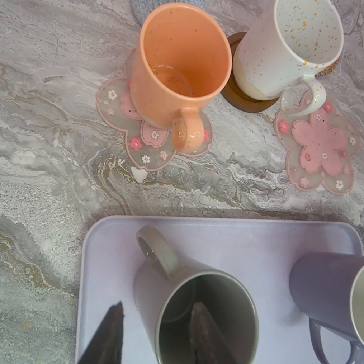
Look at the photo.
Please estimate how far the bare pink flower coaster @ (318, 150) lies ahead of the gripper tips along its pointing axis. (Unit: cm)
27.7 cm
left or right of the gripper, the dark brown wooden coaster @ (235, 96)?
right
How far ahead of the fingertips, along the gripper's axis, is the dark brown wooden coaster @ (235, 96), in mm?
280 mm
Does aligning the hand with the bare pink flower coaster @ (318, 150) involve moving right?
yes
